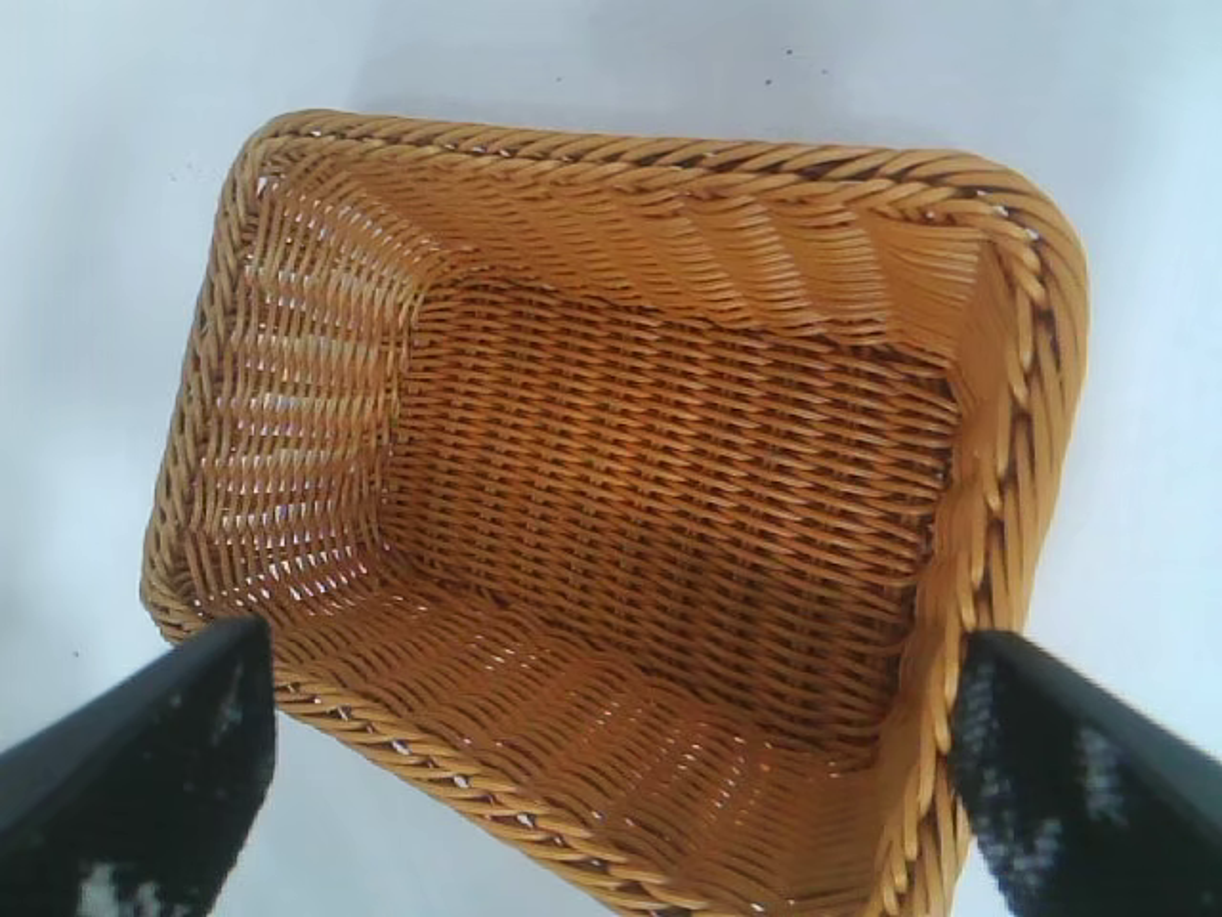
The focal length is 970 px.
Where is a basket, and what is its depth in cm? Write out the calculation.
Position in the image: (648, 151)
Opposite edges: (527, 854), (684, 140)
Span in pixels = √((684 - 527)² + (854 - 140)²) = 731 px
Actual span ≈ 18.2 cm
Distance = focal length · actual span / span in pixels = 970 · 18.2 / 731 = 24.2 cm
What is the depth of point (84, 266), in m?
0.538
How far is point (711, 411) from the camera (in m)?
0.324
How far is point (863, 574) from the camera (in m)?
0.291
